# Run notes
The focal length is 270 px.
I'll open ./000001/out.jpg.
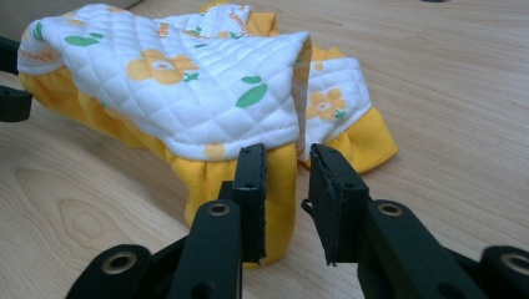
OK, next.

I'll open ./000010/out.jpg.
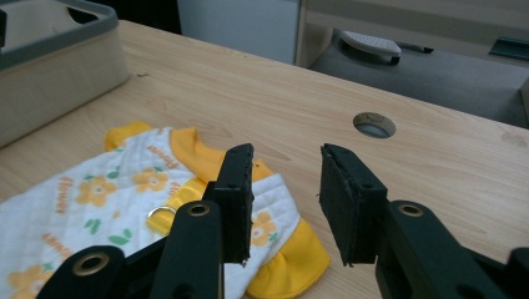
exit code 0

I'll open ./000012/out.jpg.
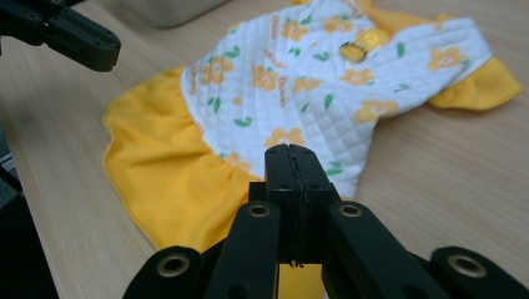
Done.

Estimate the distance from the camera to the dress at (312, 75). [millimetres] 236
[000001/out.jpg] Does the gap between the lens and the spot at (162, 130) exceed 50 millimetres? yes
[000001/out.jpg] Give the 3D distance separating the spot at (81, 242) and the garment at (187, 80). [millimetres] 124
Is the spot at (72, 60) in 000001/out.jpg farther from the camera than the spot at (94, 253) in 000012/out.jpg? no
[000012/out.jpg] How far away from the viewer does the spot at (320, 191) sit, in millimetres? 80
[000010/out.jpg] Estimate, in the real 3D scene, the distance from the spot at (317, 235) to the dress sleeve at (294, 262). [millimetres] 39
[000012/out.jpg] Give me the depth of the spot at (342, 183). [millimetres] 172
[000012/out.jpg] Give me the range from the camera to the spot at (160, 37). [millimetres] 337
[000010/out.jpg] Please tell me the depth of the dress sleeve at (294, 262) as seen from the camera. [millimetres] 187
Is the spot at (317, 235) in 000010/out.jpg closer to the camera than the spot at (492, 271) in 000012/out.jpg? no
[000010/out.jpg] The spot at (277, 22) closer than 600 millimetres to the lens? no
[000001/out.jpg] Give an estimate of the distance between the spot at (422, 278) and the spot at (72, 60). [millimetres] 155
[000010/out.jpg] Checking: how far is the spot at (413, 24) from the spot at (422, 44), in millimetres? 89
